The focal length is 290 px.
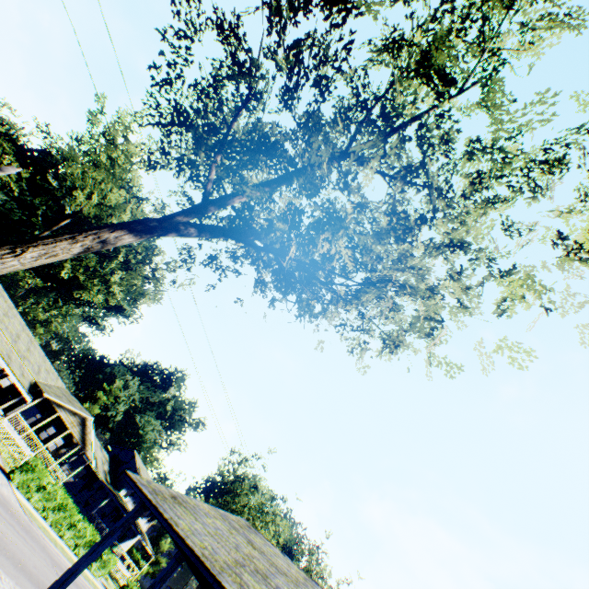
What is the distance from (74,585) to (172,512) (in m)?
22.8

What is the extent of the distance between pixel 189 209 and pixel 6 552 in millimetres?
18578

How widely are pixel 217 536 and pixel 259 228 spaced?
33.9 feet

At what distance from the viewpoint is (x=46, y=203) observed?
161 feet

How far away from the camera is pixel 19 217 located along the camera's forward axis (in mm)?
47906

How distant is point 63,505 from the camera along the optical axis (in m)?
24.4

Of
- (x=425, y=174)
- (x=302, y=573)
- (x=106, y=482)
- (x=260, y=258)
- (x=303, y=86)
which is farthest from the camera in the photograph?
(x=106, y=482)

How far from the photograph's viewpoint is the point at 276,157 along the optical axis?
7.78 metres

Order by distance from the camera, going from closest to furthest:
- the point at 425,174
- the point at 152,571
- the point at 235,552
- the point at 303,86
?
1. the point at 425,174
2. the point at 303,86
3. the point at 235,552
4. the point at 152,571

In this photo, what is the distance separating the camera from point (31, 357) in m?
34.1

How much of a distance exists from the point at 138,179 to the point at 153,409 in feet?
203

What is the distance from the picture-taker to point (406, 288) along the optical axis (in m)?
10.1

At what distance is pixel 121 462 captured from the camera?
50.2 metres

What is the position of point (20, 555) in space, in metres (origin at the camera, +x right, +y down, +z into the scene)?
(-13.70, 13.05, 14.73)

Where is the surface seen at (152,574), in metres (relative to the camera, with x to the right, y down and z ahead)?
(-30.96, 61.02, 64.12)

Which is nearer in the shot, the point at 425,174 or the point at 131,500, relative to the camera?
the point at 425,174

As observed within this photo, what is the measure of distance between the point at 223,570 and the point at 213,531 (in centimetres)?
212

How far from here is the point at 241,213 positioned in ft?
20.4

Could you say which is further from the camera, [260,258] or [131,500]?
[131,500]

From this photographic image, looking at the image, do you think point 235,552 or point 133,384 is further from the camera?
point 133,384

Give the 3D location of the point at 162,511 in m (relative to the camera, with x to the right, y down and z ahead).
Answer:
(-2.90, 4.76, 6.47)

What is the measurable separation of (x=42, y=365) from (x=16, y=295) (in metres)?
57.8

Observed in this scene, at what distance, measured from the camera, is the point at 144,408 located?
68.6 metres
